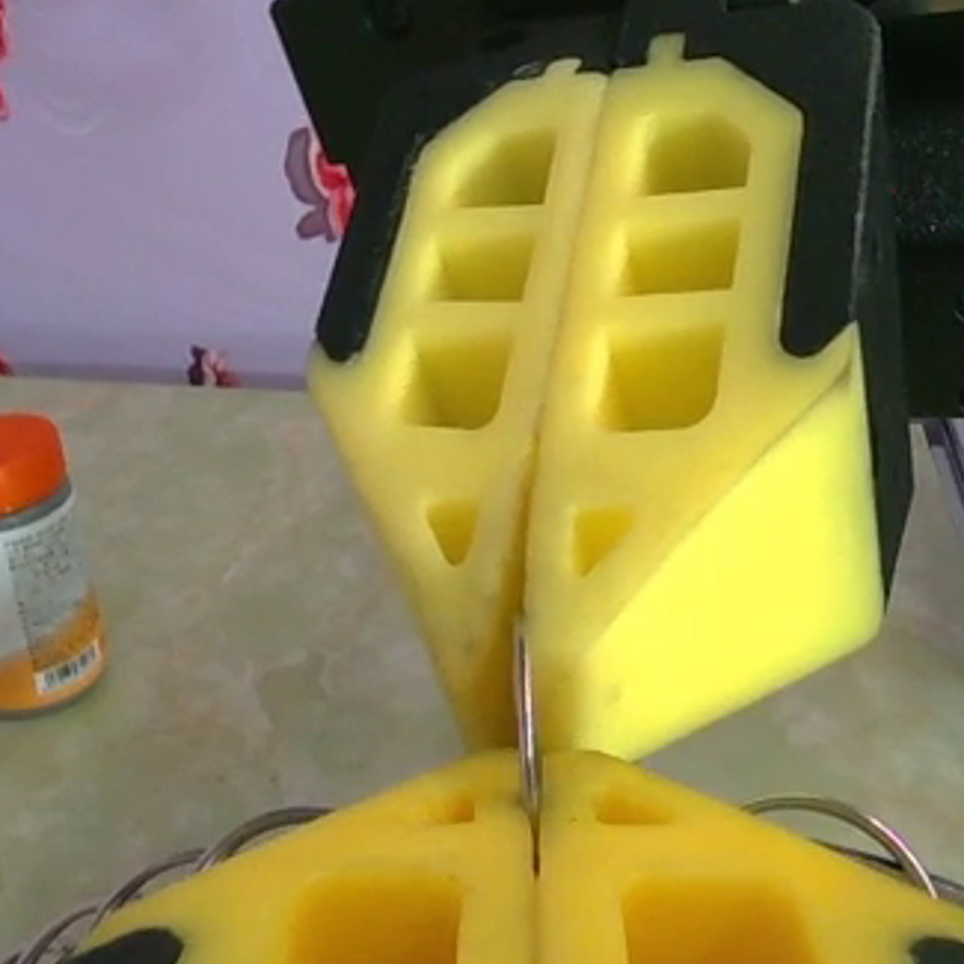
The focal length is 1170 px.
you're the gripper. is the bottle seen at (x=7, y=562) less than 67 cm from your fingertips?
Yes.
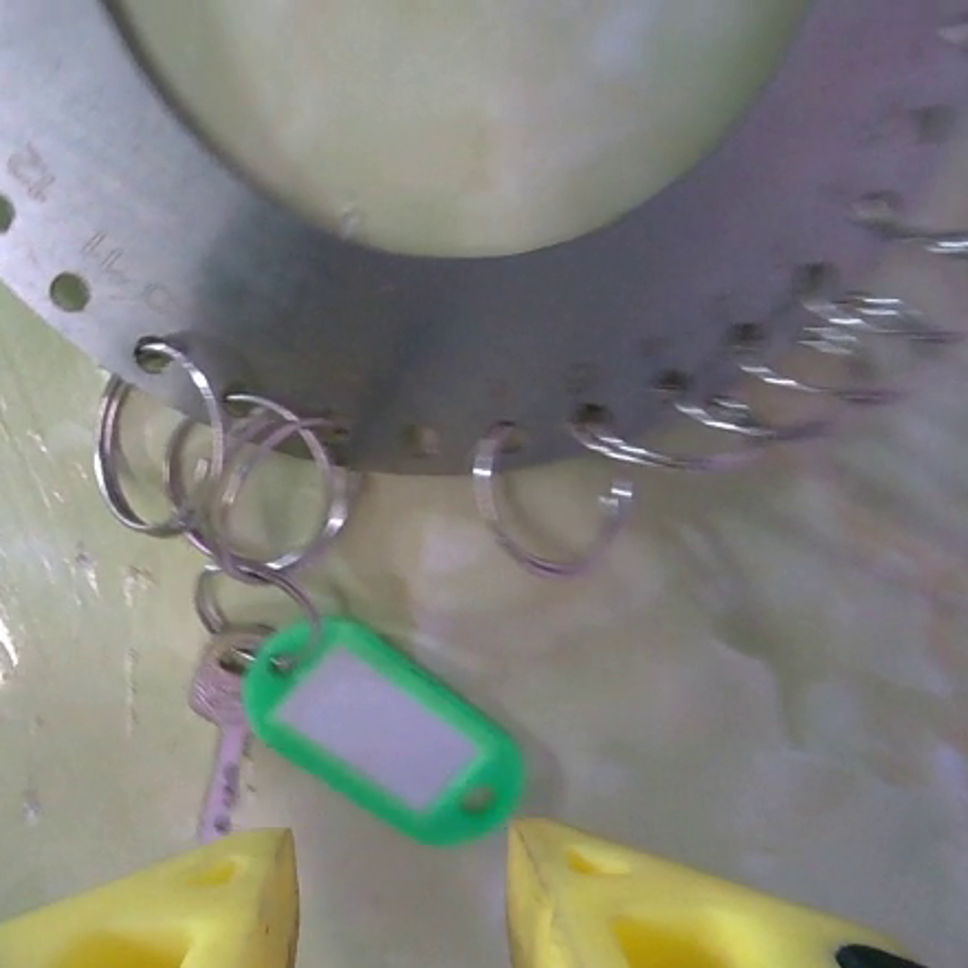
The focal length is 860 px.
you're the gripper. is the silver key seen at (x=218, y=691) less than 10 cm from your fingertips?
Yes.
